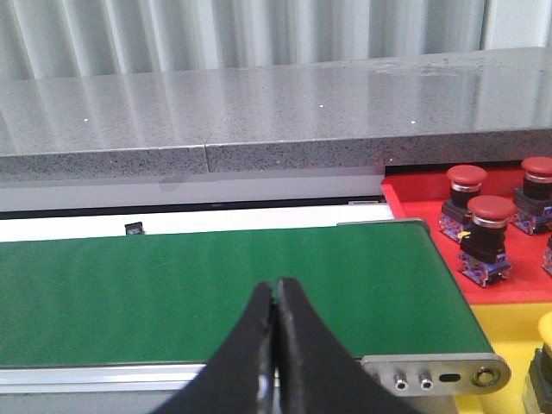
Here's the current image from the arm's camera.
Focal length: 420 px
Input: If you measured from the camera, how much farther would the red tray @ (414, 201) be than the yellow tray @ (504, 328) in centimetres? Return JSON.
Output: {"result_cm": 22.6}
Input: How far does the camera sit from point (111, 247) in centimetres? Return JSON.
Output: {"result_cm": 37.5}
Input: Are the camera and the yellow button @ (545, 346) separated by more than 60 cm? Return JSON.
Output: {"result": false}
Input: Can you tell if the green belt @ (173, 285) is more than 70 cm away from the camera? Return JSON.
Output: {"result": false}
Input: Estimate the camera's range to point (548, 336). (in centimetres) Return JSON.
Output: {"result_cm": 23.8}
Input: Can you tell me which is farther away, point (189, 285) or point (178, 400)? Return JSON.
Output: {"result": "point (189, 285)"}
